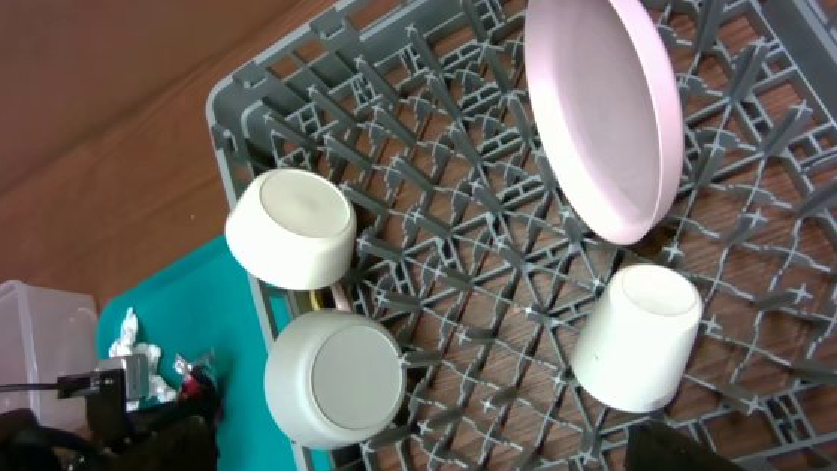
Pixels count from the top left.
After a 20 cm push forward along its pointing axis, is the end effector still shy of the grey rack at (432, 59)?
yes
Compute the lateral displacement of the grey rack at (432, 59) from the center of the fingertips. Tell me briefly.
That's 0.9 cm to the right.
Up or down in the image to point at the grey rack at (432, 59)? Tell me briefly.
In the picture, up.
